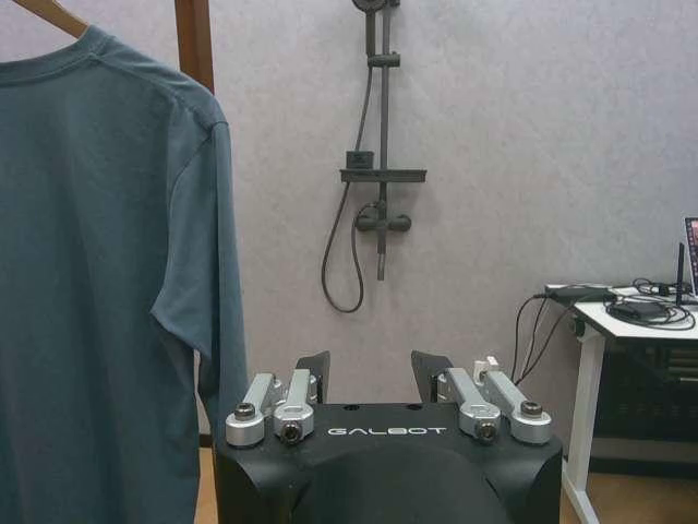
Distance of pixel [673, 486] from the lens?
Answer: Pixel [673, 486] lies at roughly 1.6 metres from the camera.
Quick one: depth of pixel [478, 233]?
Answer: Pixel [478, 233] is at a depth of 1.5 metres.
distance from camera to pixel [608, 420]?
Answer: The picture puts pixel [608, 420] at a depth of 1.4 metres.
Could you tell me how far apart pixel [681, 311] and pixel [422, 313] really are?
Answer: Taking depth into account, pixel [681, 311] and pixel [422, 313] are 0.8 metres apart.
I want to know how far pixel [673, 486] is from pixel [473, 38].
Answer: The distance of pixel [673, 486] from pixel [473, 38] is about 1.7 metres.
